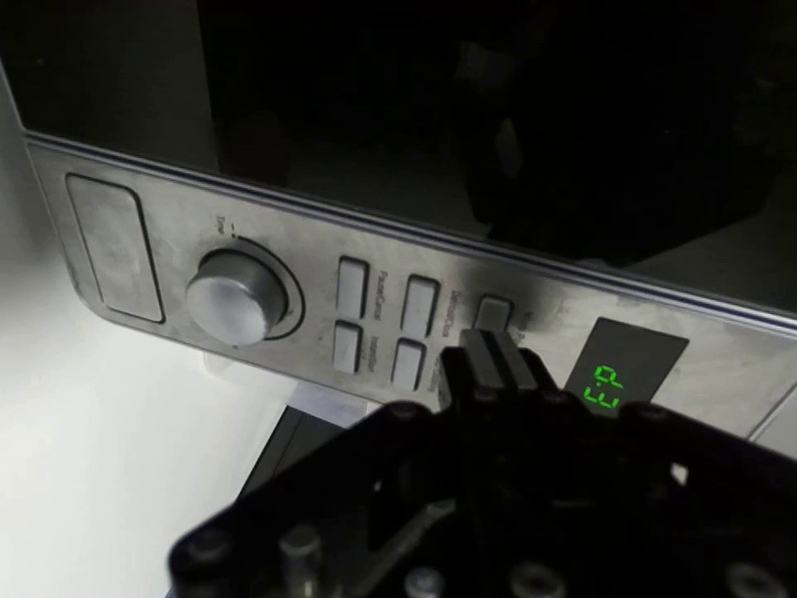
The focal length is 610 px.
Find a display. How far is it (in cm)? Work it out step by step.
Location: (629, 354)
Endpoints: (584, 347), (660, 385)
Size in pixels = sqrt((660 - 584)^2 + (385 - 347)^2) = 85 px
Physical size ≈ 2.5 cm
Distance = focal length * physical size / size in pixels = 610 * 2.5 / 85 = 17.9 cm
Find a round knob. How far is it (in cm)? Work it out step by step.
Location: (235, 293)
Endpoints: (198, 270), (272, 326)
Size in pixels = sqrt((272 - 198)^2 + (326 - 270)^2) = 93 px
Physical size ≈ 2.9 cm
Distance = focal length * physical size / size in pixels = 610 * 2.9 / 93 = 19.0 cm
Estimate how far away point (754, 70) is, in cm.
11.8
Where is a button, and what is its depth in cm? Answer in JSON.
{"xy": [422, 287], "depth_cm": 17.8}
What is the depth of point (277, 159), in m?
0.164
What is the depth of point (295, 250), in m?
0.183
